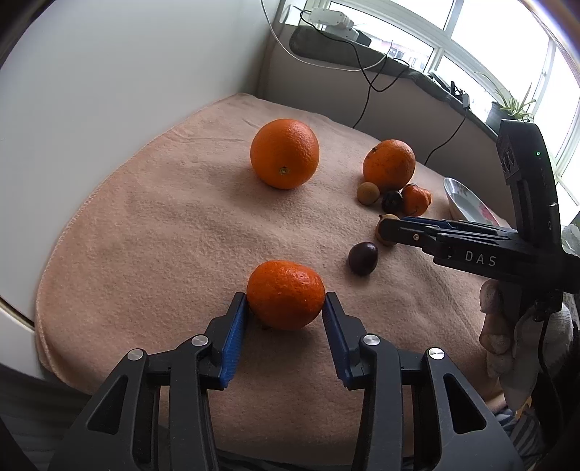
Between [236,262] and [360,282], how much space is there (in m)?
0.087

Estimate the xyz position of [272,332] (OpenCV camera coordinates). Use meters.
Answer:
(-0.007, 0.051, 0.117)

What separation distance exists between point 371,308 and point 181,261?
129mm

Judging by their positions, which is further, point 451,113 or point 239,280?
point 451,113

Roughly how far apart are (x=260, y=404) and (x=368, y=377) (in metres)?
0.062

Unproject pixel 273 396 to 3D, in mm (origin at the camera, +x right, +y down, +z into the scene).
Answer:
(-6, 80, 94)

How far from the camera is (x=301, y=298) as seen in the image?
0.100 metres

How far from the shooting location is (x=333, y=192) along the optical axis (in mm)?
221

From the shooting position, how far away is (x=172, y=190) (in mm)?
163

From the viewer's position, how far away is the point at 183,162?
7.50 inches

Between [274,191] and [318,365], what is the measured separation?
0.144m

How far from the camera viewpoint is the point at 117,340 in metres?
0.087

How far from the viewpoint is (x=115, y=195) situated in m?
0.141

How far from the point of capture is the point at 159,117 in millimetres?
185

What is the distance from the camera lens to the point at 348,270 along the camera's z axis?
158 mm

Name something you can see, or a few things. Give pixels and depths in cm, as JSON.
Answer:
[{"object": "small mandarin", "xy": [286, 294], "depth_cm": 9.8}, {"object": "large orange", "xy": [285, 153], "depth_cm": 16.6}, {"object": "dark plum", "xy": [362, 258], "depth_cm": 15.2}, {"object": "peach towel", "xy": [144, 236], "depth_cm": 13.0}]

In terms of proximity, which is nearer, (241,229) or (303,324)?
(303,324)

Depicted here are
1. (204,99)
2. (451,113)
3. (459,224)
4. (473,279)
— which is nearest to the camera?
(459,224)
